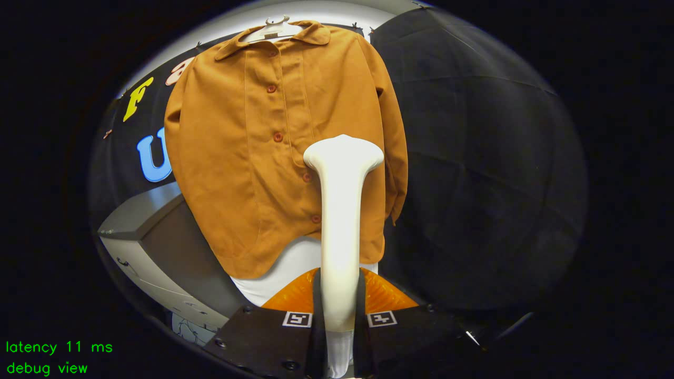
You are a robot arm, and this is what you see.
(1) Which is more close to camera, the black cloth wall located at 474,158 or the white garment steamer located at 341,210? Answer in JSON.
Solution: {"value": "white garment steamer"}
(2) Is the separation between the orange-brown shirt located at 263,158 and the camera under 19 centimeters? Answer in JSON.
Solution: {"value": false}
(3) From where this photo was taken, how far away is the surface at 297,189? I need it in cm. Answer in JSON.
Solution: {"value_cm": 28.6}
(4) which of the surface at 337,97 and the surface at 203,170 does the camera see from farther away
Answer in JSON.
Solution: {"value": "surface at 337,97"}
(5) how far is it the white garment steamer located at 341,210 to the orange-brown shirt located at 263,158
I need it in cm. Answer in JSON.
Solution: {"value_cm": 20.0}
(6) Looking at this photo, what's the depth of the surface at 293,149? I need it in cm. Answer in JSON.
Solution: {"value_cm": 27.0}
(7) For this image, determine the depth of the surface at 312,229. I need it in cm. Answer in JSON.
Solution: {"value_cm": 30.6}
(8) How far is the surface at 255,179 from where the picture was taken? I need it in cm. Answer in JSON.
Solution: {"value_cm": 26.4}
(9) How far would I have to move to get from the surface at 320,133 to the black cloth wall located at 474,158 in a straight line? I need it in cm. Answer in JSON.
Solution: {"value_cm": 46.2}
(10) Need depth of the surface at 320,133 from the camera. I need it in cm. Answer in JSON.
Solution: {"value_cm": 27.6}
